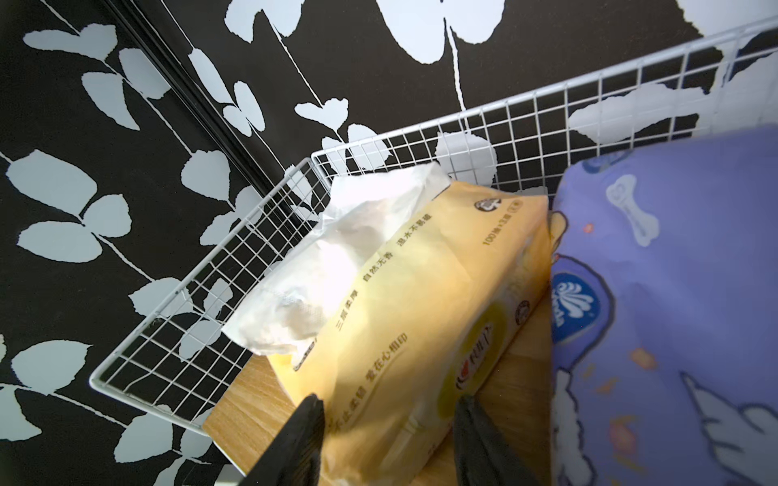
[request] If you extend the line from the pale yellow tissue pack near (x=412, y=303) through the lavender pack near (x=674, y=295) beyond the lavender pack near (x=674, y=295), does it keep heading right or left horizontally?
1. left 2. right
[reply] 2
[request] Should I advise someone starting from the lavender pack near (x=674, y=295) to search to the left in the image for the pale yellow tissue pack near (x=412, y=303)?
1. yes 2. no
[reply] 1
